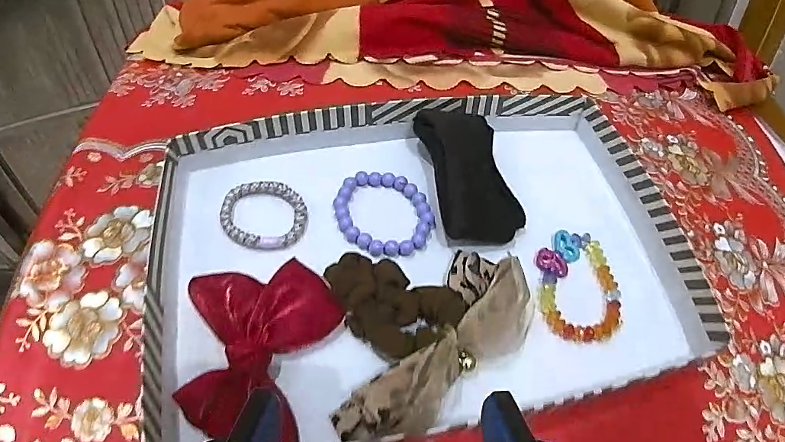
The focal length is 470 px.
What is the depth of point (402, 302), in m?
0.251
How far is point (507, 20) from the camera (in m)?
0.416
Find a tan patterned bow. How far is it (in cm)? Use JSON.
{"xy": [400, 403], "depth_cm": 20.9}
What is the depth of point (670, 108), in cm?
39.3
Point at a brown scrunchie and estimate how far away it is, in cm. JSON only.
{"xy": [383, 306], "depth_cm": 25.1}
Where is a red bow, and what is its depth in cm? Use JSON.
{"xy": [260, 320], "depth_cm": 24.3}
